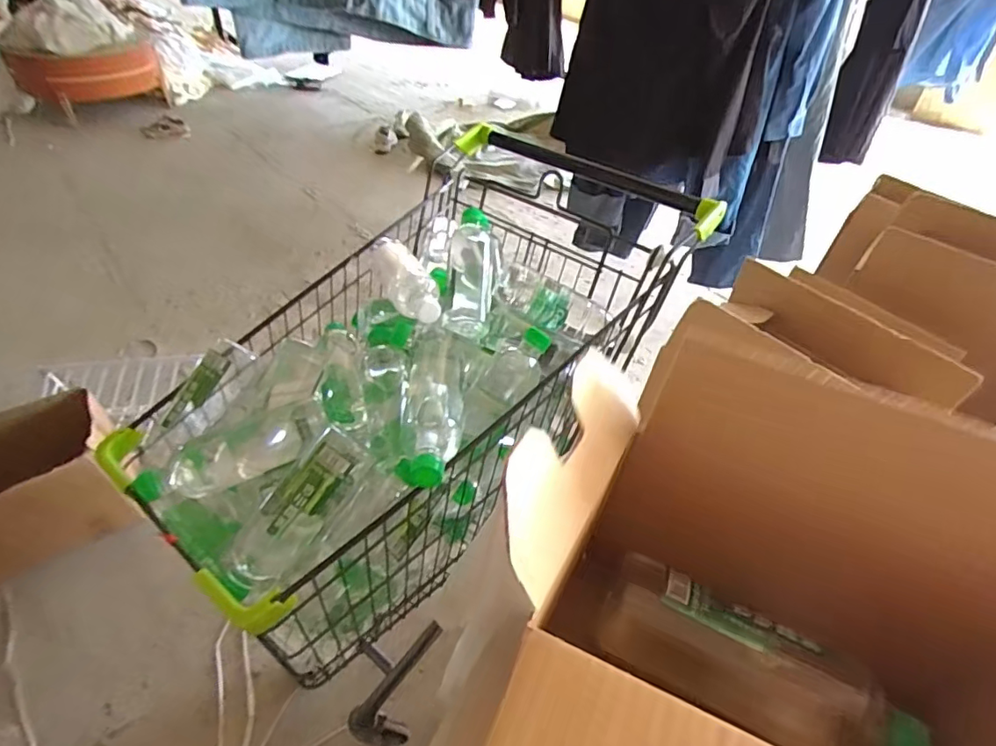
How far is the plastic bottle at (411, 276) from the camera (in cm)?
74.1
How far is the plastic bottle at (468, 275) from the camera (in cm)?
77.7
